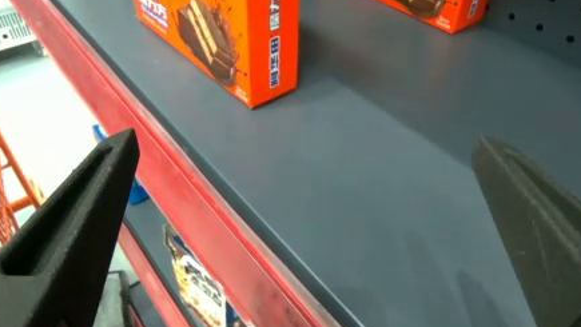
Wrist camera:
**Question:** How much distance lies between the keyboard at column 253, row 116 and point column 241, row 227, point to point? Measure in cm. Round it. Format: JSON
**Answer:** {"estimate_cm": null}

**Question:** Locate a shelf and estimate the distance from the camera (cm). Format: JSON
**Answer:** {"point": [413, 232], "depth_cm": 25}

